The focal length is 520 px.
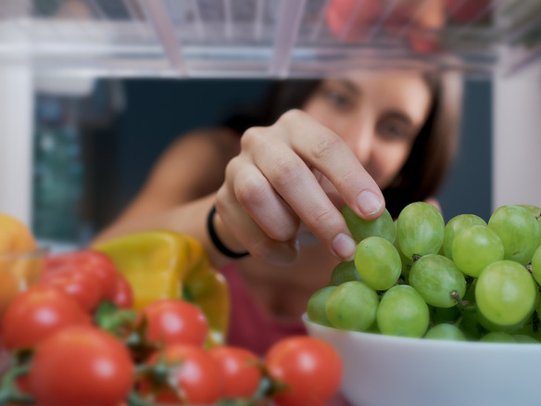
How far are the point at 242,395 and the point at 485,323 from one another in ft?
0.58

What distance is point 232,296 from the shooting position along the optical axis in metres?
1.07

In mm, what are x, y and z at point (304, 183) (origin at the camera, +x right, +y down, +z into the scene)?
(29, -16, 446)

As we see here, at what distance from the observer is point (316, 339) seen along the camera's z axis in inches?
10.8

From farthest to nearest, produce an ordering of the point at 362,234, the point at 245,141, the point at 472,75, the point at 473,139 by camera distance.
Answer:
the point at 473,139 > the point at 472,75 > the point at 245,141 > the point at 362,234

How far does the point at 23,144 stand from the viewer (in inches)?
37.1

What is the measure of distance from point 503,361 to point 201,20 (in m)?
0.57

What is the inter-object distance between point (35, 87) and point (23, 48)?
170 millimetres

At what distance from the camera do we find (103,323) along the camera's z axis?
28 centimetres

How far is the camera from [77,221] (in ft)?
3.17

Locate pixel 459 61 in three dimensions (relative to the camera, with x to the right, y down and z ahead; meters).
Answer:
(0.27, -0.20, 0.75)

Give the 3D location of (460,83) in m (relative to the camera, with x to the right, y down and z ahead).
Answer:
(0.34, -0.21, 0.93)

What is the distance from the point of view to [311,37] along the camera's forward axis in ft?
2.34

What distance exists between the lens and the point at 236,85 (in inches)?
38.3

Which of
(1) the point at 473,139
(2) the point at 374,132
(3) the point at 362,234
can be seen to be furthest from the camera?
(1) the point at 473,139

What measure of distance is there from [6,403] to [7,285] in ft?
0.28

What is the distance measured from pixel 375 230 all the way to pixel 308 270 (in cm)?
25

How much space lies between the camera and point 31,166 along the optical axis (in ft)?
3.13

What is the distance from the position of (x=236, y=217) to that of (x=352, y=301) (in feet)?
0.70

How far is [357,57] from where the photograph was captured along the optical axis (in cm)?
74

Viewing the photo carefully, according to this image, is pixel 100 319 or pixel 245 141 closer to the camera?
pixel 100 319

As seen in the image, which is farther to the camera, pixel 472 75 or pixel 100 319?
pixel 472 75

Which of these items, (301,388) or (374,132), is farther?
(374,132)
